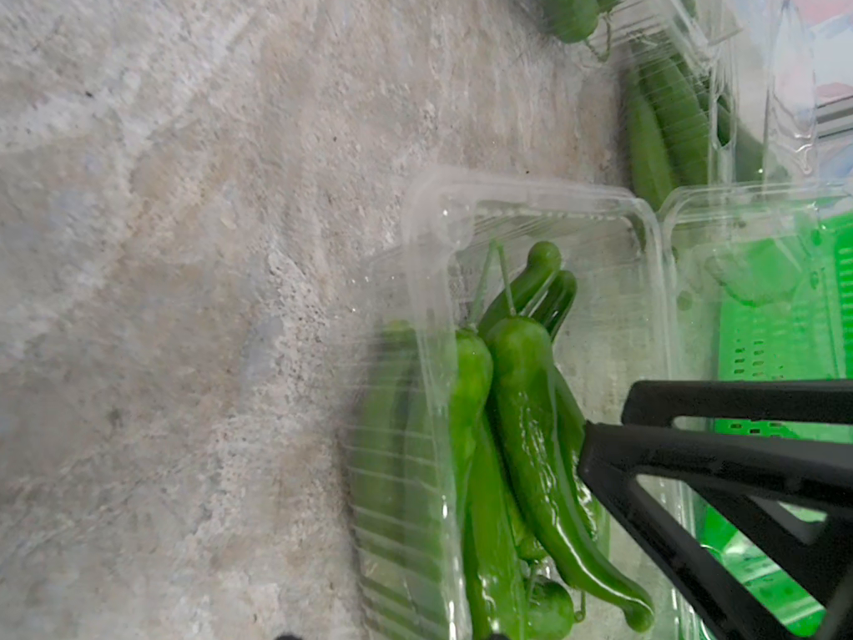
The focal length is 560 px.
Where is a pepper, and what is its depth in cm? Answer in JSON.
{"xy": [519, 343], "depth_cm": 17.1}
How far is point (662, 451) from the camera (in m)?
0.140
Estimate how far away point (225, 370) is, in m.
0.147
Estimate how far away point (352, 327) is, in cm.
17.7
